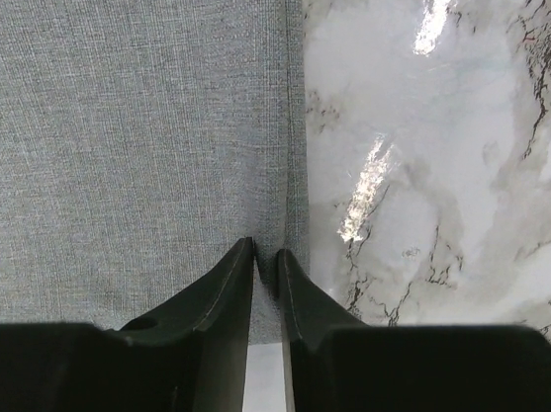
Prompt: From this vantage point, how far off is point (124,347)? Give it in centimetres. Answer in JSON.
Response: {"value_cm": 4.0}

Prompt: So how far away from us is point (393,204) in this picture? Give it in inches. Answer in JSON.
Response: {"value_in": 6.1}

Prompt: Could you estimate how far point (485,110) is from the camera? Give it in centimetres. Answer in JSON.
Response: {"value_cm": 14.3}

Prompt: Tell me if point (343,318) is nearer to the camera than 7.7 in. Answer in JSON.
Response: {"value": true}

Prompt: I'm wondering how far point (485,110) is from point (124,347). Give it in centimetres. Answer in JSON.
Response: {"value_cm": 14.8}

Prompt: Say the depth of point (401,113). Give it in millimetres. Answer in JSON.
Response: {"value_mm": 144}

